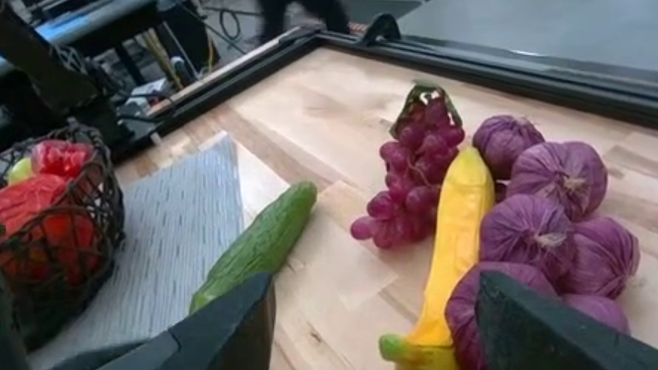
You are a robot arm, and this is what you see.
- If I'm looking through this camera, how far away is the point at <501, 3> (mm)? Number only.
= 3042
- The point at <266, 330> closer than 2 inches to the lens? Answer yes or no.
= no
